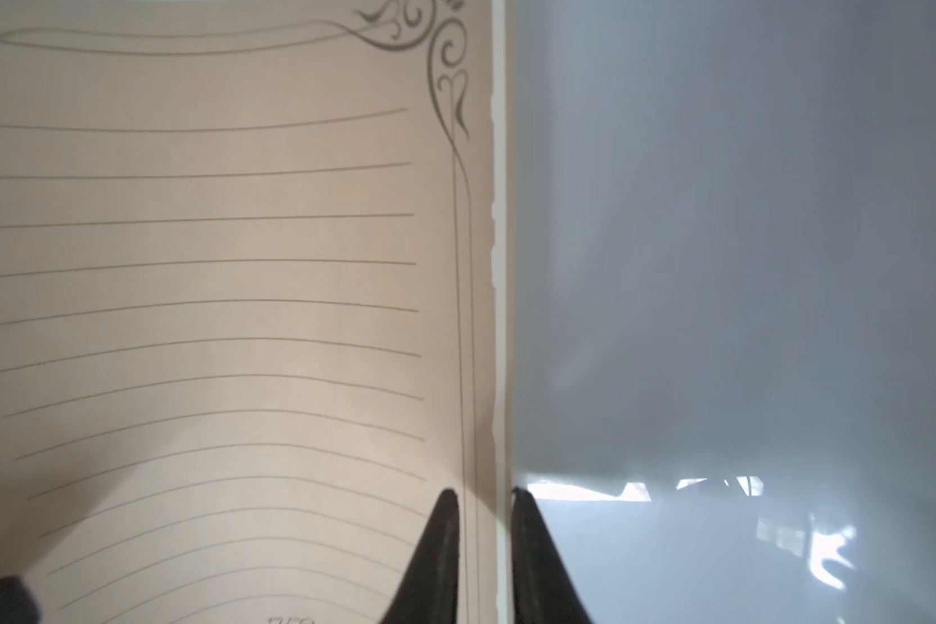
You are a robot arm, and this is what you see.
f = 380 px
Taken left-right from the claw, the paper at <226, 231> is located 2.7 in to the left.
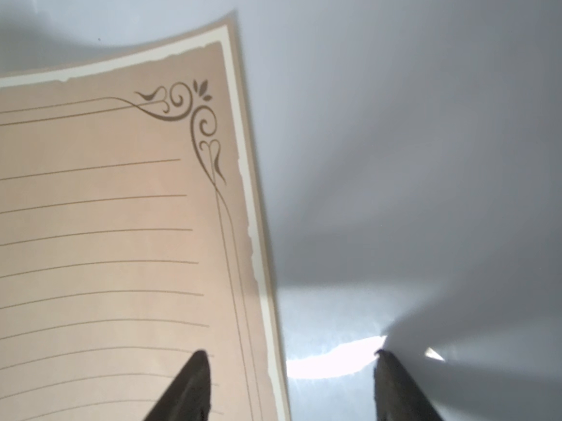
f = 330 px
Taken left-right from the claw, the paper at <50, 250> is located 3.9 in to the left.
